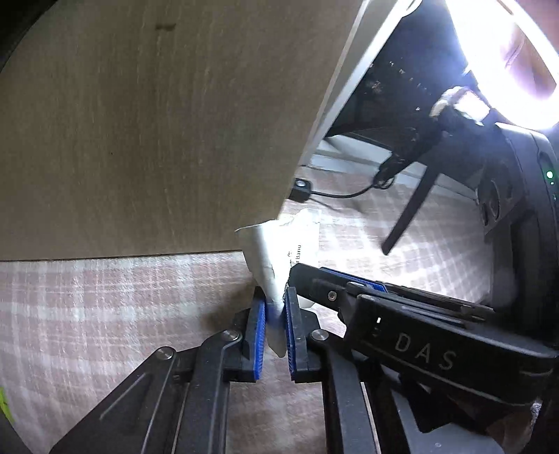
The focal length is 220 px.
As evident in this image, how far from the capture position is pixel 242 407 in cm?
14.3

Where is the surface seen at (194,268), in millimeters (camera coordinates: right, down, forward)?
(-80, 29, 194)

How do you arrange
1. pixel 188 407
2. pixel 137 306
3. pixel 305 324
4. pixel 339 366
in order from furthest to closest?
pixel 137 306, pixel 305 324, pixel 339 366, pixel 188 407

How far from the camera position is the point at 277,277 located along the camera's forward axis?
0.352 ft

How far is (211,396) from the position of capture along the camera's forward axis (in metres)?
0.05

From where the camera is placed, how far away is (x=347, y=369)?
61mm

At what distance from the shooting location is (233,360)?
0.07m

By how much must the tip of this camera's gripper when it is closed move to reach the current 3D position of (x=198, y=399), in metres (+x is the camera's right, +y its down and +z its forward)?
(-0.023, 0.012, -0.085)

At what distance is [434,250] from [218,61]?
0.44 meters

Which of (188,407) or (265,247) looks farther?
(265,247)

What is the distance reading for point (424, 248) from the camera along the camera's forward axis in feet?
1.07

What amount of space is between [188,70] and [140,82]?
26mm

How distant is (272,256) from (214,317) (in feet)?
0.36

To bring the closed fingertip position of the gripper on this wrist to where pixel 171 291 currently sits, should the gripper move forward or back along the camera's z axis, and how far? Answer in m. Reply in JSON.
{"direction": "forward", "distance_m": 0.044}

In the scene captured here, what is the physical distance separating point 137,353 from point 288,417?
0.15 metres

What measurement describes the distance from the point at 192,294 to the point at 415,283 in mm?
312

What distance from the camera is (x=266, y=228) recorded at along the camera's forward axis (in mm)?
101

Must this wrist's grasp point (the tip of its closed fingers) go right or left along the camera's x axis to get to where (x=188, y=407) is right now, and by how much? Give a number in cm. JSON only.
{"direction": "left", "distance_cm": 2.5}

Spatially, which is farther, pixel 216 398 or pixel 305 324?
pixel 305 324

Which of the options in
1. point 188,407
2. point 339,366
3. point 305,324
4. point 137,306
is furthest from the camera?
point 137,306

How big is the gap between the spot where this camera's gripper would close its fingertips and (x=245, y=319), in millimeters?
37

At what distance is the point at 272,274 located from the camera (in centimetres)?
10.5

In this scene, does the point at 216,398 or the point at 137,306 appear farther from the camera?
the point at 137,306

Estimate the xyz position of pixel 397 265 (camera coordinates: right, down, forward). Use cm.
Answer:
(18.0, 4.1, 28.1)

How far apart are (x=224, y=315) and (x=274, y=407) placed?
10.1 cm

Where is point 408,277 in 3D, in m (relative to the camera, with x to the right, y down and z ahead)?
(0.200, 0.060, 0.278)

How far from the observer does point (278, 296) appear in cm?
10.8
